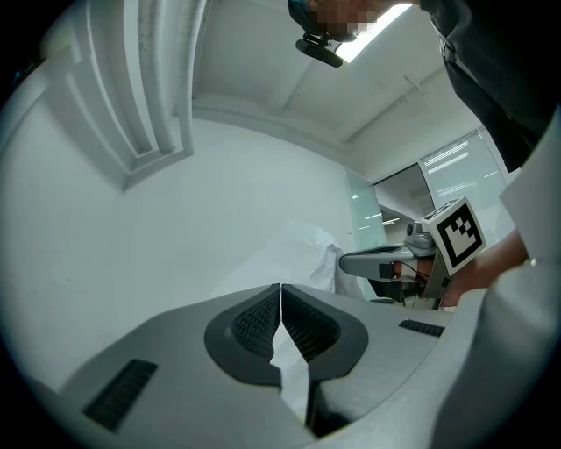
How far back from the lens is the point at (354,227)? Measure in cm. Roughly 172.0 cm from the viewpoint.
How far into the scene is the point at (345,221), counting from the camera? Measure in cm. Depth: 166.1 cm.
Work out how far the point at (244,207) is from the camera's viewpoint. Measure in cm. The camera is 111.0 cm from the point at (244,207).
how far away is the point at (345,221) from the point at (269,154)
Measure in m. Around 1.266 m.
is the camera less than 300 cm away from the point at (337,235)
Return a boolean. True
